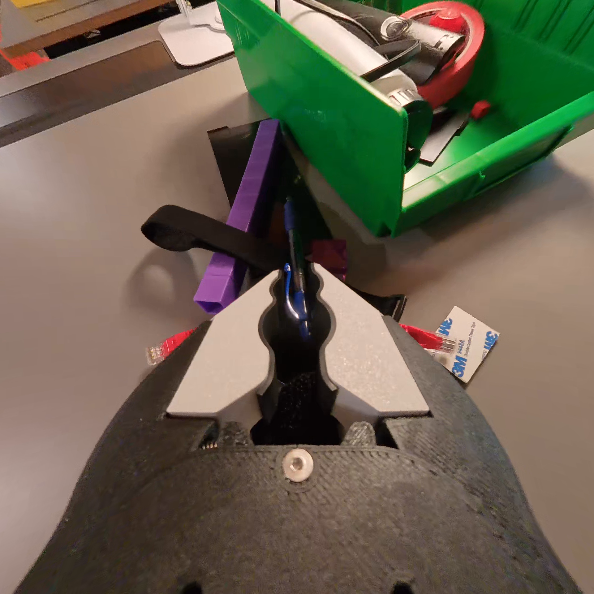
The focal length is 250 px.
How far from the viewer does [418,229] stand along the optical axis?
0.665ft

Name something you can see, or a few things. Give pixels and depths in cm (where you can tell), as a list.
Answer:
- black strap (199, 231): 17.1 cm
- grey table (80, 199): 25.7 cm
- blue pen (294, 257): 15.0 cm
- red cable plug (164, 345)
- white roll (340, 45): 18.6 cm
- purple bar (247, 205): 19.6 cm

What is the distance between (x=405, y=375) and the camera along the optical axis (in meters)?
0.072

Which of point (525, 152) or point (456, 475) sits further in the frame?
point (525, 152)

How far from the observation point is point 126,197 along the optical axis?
0.824ft

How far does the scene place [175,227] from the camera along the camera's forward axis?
17.4 cm

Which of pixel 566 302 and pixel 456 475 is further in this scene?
pixel 566 302

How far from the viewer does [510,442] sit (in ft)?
0.461

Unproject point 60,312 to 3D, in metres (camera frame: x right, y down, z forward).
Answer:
(-0.193, 0.013, 0.203)

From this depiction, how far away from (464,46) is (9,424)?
1.505 feet

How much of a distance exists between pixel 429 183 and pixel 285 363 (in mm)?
144

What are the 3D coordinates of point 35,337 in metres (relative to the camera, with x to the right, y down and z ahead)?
(-0.206, 0.032, 0.196)

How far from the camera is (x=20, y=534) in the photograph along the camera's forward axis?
0.145 meters

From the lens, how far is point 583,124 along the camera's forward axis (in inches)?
6.88

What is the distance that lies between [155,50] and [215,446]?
21.38 inches

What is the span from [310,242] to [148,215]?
16.0cm

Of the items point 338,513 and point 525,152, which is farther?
point 525,152

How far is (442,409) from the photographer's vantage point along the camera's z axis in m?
0.064
